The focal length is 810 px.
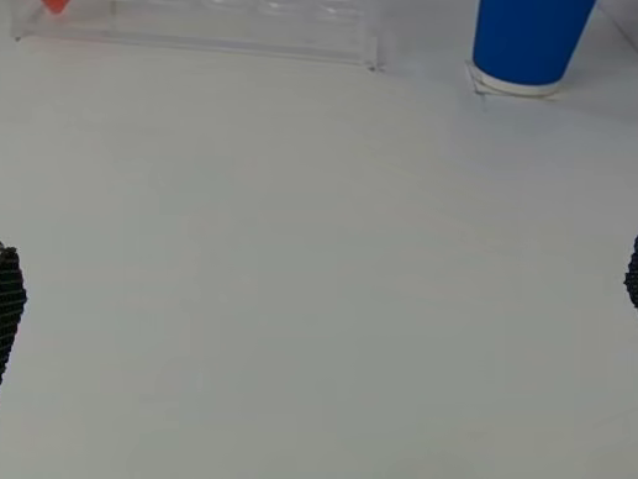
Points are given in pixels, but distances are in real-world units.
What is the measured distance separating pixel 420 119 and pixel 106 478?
302mm

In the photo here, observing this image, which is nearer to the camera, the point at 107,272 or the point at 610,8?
the point at 107,272

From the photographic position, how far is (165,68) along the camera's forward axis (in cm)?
49.9

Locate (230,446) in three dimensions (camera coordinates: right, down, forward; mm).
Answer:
(-30, 69, 264)

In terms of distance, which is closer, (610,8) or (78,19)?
(78,19)

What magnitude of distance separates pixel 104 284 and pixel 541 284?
189mm

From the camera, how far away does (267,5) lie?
0.59 meters

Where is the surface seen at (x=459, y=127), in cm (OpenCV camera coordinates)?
(8.0, -6.4, 47.6)

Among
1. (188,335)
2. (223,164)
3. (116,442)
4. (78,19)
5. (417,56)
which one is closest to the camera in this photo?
(116,442)

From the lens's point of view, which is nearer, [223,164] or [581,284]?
[581,284]

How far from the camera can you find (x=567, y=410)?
29.8 cm

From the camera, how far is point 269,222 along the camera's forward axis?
37.5 centimetres

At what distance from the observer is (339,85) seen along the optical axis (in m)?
0.50

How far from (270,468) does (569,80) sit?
38.4cm

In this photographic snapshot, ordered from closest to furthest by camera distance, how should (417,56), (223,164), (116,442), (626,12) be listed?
(116,442), (223,164), (417,56), (626,12)

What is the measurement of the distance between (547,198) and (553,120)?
0.10 m

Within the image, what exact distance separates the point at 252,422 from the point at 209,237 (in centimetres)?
11.0

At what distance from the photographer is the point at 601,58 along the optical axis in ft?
1.93

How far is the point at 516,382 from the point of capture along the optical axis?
30.7cm

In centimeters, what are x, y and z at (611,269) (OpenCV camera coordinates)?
(13.2, 1.4, 37.5)

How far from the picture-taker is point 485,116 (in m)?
0.49

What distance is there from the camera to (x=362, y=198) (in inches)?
15.79
